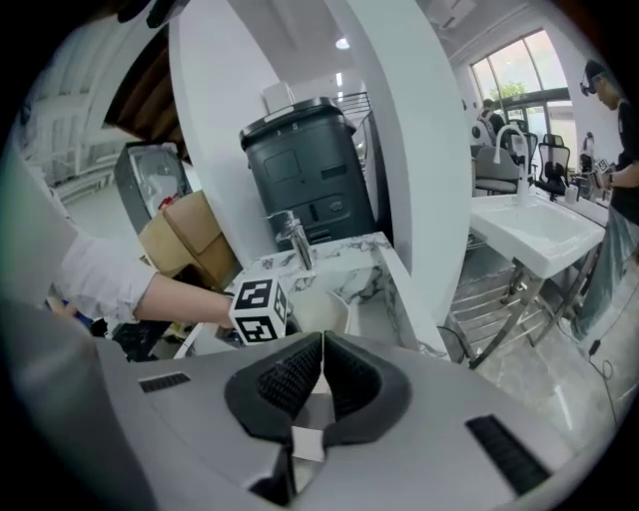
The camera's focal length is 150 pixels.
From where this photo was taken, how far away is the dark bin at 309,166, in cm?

63.9

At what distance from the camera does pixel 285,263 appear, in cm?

49.5

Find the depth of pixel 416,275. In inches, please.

19.2

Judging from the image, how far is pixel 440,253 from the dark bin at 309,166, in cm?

65.0

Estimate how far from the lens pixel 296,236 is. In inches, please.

15.2

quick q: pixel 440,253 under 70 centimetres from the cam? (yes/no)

yes

